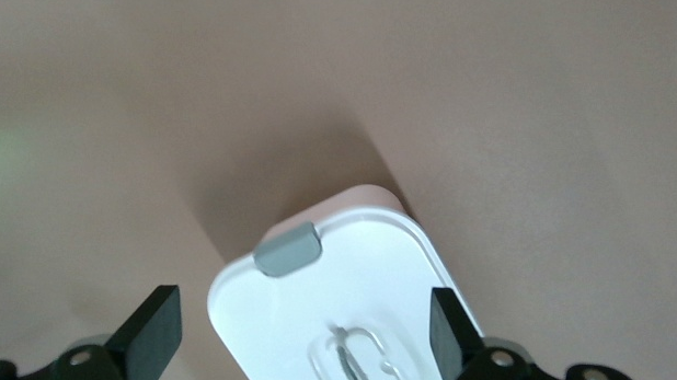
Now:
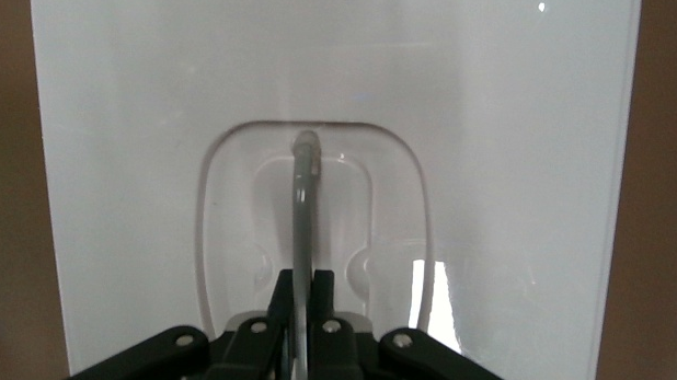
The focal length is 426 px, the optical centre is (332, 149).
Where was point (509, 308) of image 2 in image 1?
out of view
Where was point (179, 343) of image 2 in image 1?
on the gripper
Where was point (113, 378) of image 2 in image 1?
on the gripper
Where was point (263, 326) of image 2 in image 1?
on the gripper
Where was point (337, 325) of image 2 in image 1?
on the gripper
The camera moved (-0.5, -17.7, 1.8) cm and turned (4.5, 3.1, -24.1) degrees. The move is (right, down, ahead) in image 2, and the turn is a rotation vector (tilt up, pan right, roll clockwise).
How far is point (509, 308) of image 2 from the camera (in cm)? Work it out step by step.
Match in image 1: out of view, so can't triangulate
Depth by eye ≈ 16.7 cm
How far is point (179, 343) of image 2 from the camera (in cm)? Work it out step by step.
Match in image 1: it moves with the camera, so can't triangulate
Depth by eye ≈ 10.9 cm
